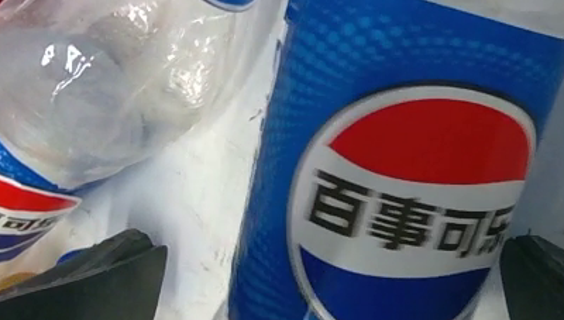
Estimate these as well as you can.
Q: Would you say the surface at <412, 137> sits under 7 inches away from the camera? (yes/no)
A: Yes
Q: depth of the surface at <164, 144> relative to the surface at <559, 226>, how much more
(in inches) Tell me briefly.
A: The front-to-back separation from the surface at <559, 226> back to the surface at <164, 144> is 2.5 inches.
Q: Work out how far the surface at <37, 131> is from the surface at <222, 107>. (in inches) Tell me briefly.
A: Taking depth into account, the surface at <37, 131> and the surface at <222, 107> are 2.2 inches apart.
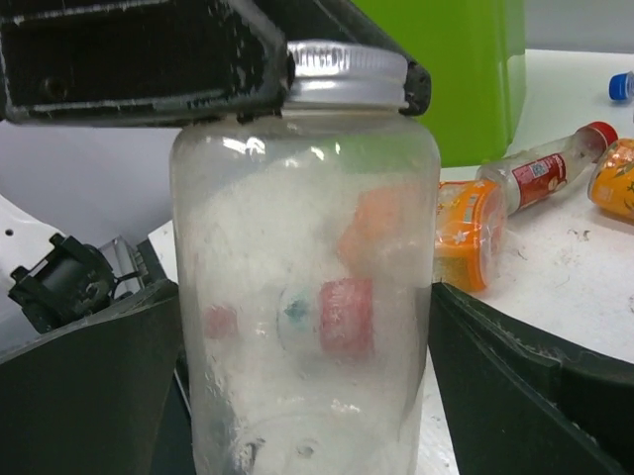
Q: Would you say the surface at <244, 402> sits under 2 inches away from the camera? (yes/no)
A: No
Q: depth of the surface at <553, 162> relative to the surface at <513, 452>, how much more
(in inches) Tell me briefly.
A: The front-to-back separation from the surface at <513, 452> back to the surface at <553, 162> is 12.9 inches.
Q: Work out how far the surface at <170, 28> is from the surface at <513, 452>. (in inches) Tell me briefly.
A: Taking depth into account, the surface at <170, 28> and the surface at <513, 452> are 4.5 inches apart.
